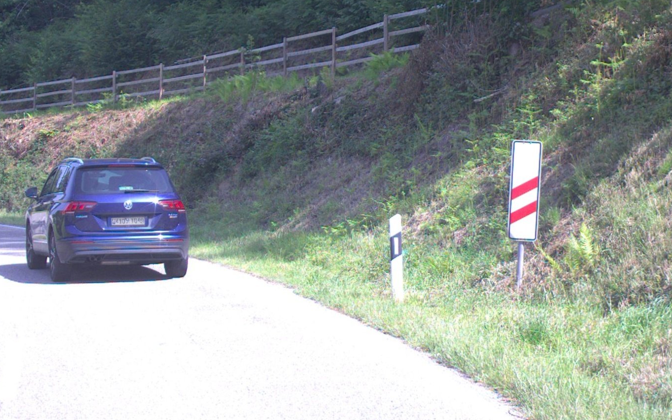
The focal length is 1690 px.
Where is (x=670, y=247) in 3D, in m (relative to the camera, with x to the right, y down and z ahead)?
(2.72, 0.30, 13.73)

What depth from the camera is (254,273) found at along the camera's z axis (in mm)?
23375

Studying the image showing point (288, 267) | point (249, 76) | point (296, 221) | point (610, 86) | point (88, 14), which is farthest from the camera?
point (88, 14)

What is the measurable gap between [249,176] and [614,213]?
19559 mm

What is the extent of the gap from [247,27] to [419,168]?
2629 cm

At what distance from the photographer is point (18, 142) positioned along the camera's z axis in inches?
2040

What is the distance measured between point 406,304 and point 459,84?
10850mm

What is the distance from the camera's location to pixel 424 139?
27.7 metres

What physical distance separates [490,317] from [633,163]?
340 centimetres

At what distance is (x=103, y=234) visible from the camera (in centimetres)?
2152

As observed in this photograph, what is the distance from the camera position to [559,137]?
816 inches

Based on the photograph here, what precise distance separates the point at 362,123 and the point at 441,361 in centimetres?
1743

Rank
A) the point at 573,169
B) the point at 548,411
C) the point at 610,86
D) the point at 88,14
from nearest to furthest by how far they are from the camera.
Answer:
the point at 548,411, the point at 573,169, the point at 610,86, the point at 88,14

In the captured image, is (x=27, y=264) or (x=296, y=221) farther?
(x=296, y=221)

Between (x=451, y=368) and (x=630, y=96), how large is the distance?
7611 mm

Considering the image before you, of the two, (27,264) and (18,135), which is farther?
(18,135)

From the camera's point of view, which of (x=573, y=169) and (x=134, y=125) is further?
(x=134, y=125)

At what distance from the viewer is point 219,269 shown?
24.3 meters

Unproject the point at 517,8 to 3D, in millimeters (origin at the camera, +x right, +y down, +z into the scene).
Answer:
(2881, -3174, 26777)

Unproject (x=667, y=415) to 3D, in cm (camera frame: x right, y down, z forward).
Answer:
(186, 114, 947)

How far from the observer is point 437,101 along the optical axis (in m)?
28.3

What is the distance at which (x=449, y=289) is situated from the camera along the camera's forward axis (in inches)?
735

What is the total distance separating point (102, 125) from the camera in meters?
48.3
